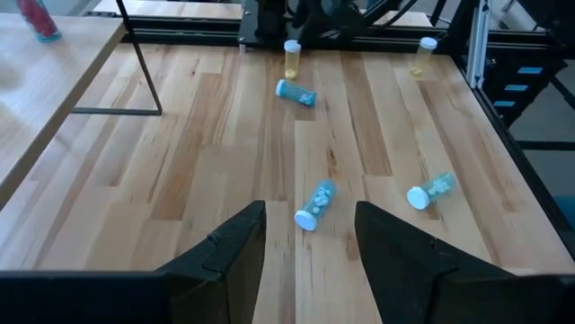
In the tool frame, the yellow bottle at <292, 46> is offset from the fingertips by 0.7 cm left, 7.4 cm up and 41.1 cm forward.
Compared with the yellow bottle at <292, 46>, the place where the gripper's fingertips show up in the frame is lower.
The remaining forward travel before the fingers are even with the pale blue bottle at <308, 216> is 18.6 cm.
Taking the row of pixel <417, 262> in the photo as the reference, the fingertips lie above it.
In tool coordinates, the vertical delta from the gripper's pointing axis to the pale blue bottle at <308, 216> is 10.8 cm down.
